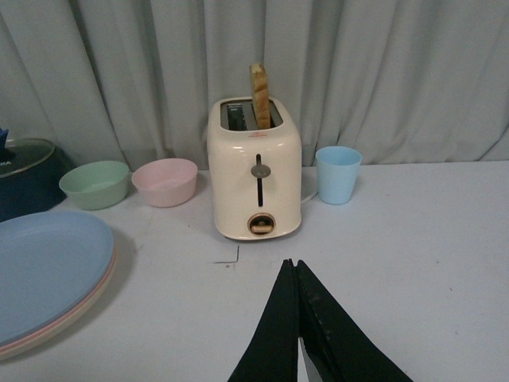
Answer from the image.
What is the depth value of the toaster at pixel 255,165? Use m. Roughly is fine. 0.40
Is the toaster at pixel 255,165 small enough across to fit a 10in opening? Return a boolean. true
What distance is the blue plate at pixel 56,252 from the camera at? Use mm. 456
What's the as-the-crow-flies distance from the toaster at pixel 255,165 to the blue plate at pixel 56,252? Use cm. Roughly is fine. 32
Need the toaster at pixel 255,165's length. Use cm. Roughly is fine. 19
